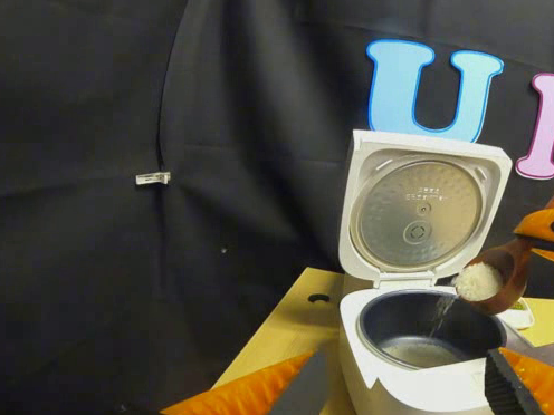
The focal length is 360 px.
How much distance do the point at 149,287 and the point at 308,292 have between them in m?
0.447

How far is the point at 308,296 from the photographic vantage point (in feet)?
2.620

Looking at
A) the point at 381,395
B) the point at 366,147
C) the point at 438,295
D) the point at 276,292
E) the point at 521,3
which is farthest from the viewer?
the point at 276,292

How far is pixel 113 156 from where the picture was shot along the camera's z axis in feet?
2.525

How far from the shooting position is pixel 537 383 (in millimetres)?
86

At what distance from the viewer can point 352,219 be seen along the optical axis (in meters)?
0.476

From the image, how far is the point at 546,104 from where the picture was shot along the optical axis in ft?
2.102

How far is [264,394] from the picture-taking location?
4.47 inches

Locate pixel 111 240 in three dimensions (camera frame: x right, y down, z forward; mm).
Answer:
(-412, 89, 803)

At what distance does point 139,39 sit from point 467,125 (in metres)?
0.825

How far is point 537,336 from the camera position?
542 millimetres

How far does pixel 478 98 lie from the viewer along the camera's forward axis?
2.302 feet

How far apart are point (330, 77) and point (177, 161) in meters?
0.454

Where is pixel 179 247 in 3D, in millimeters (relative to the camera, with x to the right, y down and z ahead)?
(-278, 122, 972)

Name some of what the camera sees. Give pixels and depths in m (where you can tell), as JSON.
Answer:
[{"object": "wooden spoon", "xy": [505, 271]}, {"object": "white rice cooker", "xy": [421, 411], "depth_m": 0.251}]

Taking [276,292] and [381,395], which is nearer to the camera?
[381,395]

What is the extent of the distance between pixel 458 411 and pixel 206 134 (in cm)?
84.5

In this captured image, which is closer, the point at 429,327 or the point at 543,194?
the point at 429,327
